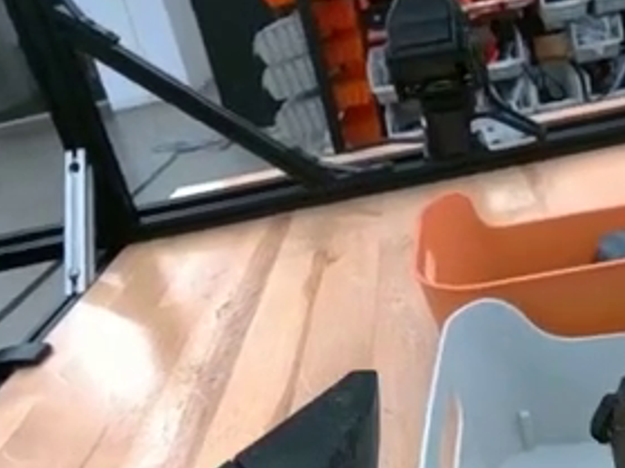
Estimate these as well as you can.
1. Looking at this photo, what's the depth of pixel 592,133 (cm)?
78.9 cm from the camera.
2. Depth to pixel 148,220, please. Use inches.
Approximately 35.4 in.
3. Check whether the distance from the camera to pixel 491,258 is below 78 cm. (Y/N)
Y
